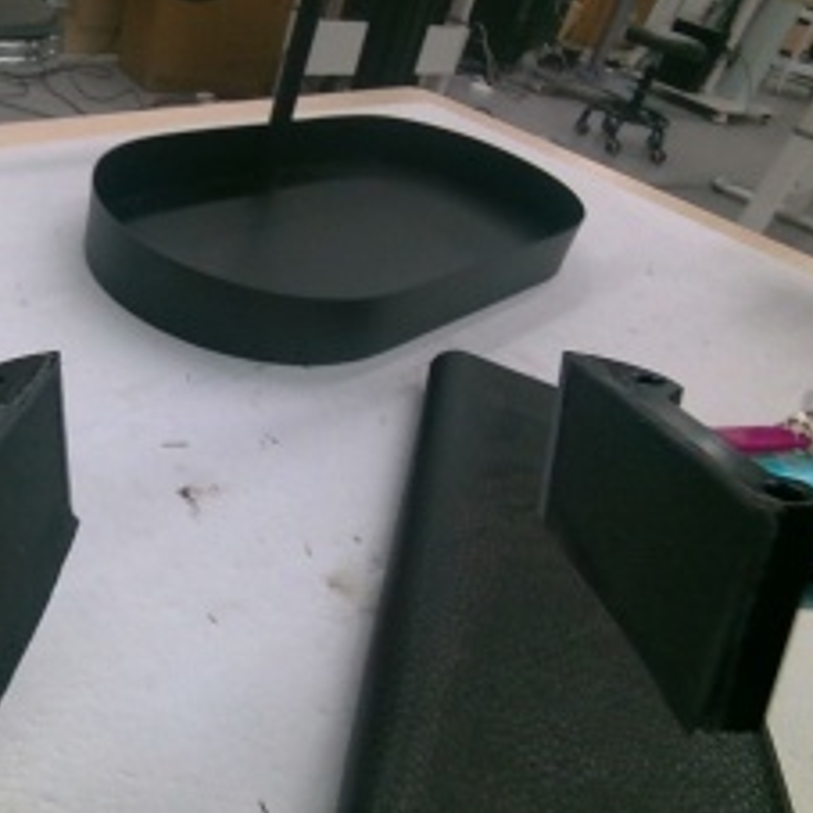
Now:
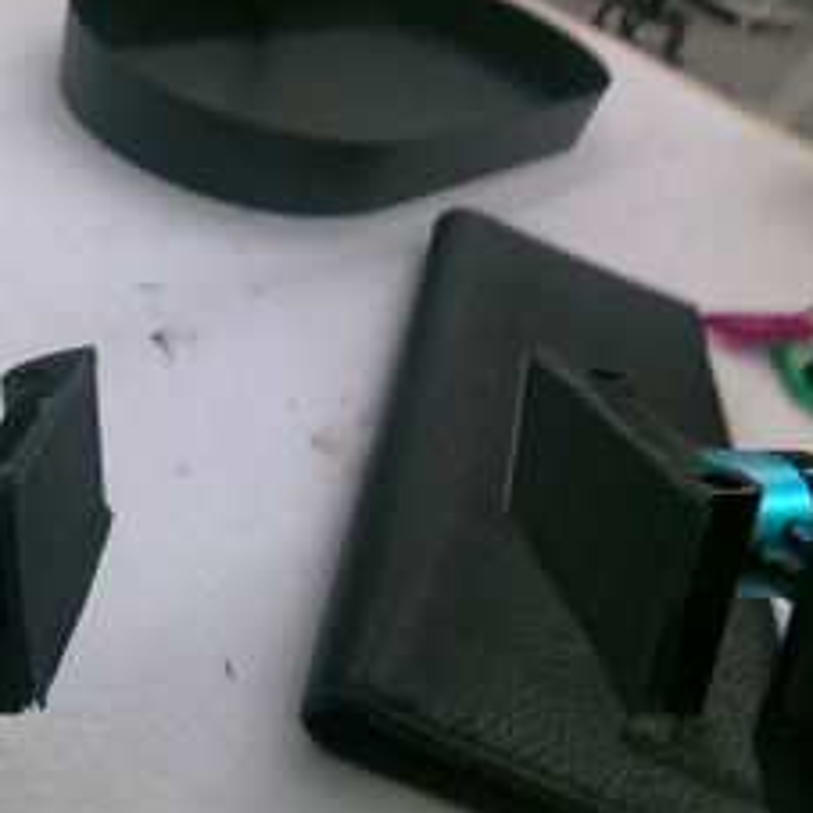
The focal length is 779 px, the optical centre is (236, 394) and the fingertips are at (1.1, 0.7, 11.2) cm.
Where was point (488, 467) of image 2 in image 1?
[489, 605]
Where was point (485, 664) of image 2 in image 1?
[494, 796]
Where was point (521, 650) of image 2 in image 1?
[527, 780]
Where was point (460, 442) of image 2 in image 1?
[463, 579]
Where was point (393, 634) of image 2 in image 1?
[410, 770]
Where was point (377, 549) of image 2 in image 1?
[393, 688]
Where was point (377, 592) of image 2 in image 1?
[394, 730]
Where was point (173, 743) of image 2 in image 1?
out of view
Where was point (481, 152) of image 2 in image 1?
[473, 289]
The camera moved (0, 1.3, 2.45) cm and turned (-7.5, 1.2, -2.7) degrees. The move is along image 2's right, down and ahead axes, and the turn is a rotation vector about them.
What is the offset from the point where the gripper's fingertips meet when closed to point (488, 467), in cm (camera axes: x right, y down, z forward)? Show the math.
Same point in image 1: (489, 605)
Lens distortion: small
Corrected for the turn = (489, 605) rotated by (7.5, -1.2, 2.7) degrees = (457, 509)
Parallax in y = 509 - 467 = 42 px
Pixels from centre = 509 - 394 = 115 px
Depth = (focal length × move down - pixels from centre × move ahead) / parallax = (779 × 1.3 - 115 × 2.45) / 42 = (1012.7 - 281.75) / 42 = 730.95 / 42 = 17.4 cm
Right of the camera = (x - centre x) × depth / focal length = (488 - 236) × 17.4 / 779 = 5.6 cm
Down from the camera = (y - centre y) × depth / focal length = (467 - 394) × 17.4 / 779 = 1.6 cm
From the fingertips = (right, down, depth) - fingertips = (5.6, 1.6, 17.4) - (1.1, 0.7, 11.2) = (4.5, 0.9, 6.2) cm
Between the fingers? no
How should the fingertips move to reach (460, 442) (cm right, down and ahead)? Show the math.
Same point in image 1: (463, 579)
Lens distortion: small
Corrected for the turn = (463, 579) rotated by (7.5, -1.2, 2.7) degrees = (434, 483)
Parallax in y = 483 - 442 = 41 px
Pixels from centre = 483 - 394 = 89 px
Depth = (focal length × move down - pixels from centre × move ahead) / parallax = (779 × 1.3 - 89 × 2.45) / 41 = (1012.7 - 218.05) / 41 = 794.65 / 41 = 19.4 cm
Right of the camera = (x - centre x) × depth / focal length = (460 - 236) × 19.4 / 779 = 5.6 cm
Down from the camera = (y - centre y) × depth / focal length = (442 - 394) × 19.4 / 779 = 1.2 cm
From the fingertips = (right, down, depth) - fingertips = (5.6, 1.2, 19.4) - (1.1, 0.7, 11.2) = (4.5, 0.5, 8.2) cm
Between the fingers? no
